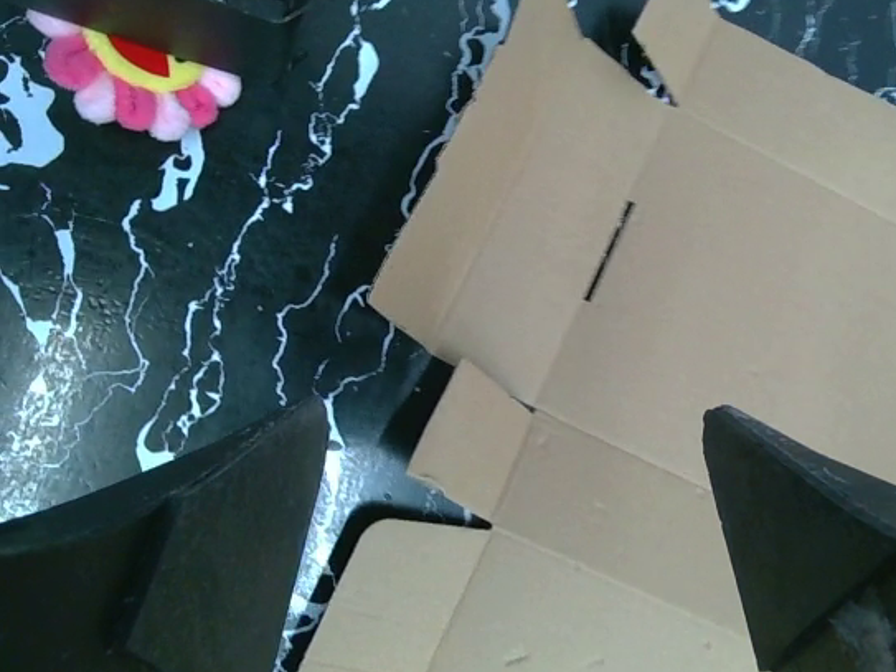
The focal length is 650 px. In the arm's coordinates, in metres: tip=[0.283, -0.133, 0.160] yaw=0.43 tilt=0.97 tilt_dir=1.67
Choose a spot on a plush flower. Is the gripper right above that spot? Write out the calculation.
Plush flower: at (131, 85)
Spot straight below the gripper: (380, 385)
Gap right in the image: about -0.096 m
Gap up in the image: about 0.109 m
Image right, in the arm's axes = (cos(yaw), sin(yaw)) = (cos(0.43), sin(0.43)) = (0.909, 0.417)
Image up, in the arm's axes = (-sin(yaw), cos(yaw)) = (-0.417, 0.909)
Move = gap right * image right + gap up * image up = -0.096 * (0.909, 0.417) + 0.109 * (-0.417, 0.909) = (-0.133, 0.059) m
Target = tip + move = (0.283, -0.133) + (-0.133, 0.059) = (0.150, -0.074) m
Distance to move = sqrt((-0.133)^2 + 0.059^2) = 0.145 m
Lined up (within 0.02 m)? 0.145 >= 0.02, so no
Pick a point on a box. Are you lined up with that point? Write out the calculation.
Box: at (626, 263)
Spot straight below the gripper: (380, 385)
Gap right in the image: about 0.125 m
Gap up in the image: about 0.061 m
Image right, in the arm's axes = (cos(yaw), sin(yaw)) = (cos(0.43), sin(0.43)) = (0.909, 0.417)
Image up, in the arm's axes = (-sin(yaw), cos(yaw)) = (-0.417, 0.909)
Move = gap right * image right + gap up * image up = 0.125 * (0.909, 0.417) + 0.061 * (-0.417, 0.909) = (0.088, 0.108) m
Target = tip + move = (0.283, -0.133) + (0.088, 0.108) = (0.371, -0.025) m
Distance to move = sqrt(0.088^2 + 0.108^2) = 0.139 m
Lined up (within 0.02 m)? 0.139 >= 0.02, so no
